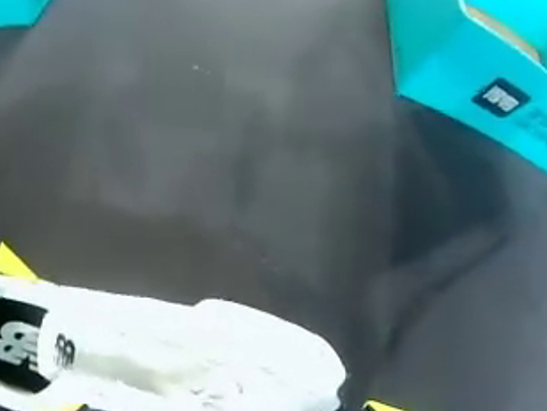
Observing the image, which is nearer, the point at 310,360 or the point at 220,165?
the point at 310,360

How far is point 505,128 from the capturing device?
1.301 feet

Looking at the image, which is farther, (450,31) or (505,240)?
(505,240)

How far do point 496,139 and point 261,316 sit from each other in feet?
1.27

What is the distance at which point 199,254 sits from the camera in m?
0.29

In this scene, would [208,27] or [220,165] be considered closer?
[220,165]

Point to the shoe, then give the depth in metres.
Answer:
(151, 358), 0.176 metres

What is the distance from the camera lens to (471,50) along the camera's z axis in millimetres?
304

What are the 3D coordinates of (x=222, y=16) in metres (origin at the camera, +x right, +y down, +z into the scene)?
(-0.050, -0.212, 0.375)

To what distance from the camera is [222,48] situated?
35.9 centimetres

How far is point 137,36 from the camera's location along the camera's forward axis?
1.123ft

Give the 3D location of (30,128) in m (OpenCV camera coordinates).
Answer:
(-0.217, -0.081, 0.286)

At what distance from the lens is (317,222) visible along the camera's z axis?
32.4cm

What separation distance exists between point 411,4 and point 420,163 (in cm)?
19.7

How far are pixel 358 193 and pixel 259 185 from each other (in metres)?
0.09

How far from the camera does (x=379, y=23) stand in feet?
1.43

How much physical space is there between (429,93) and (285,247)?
24.3 cm

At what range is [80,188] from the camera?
11.09 inches
